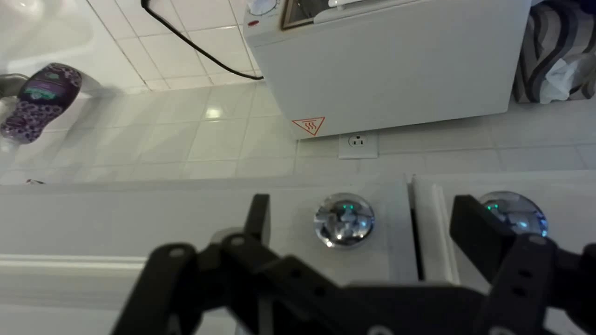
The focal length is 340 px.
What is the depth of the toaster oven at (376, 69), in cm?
48.1
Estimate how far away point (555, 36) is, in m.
0.535
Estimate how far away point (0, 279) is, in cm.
21.3
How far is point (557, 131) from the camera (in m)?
0.574
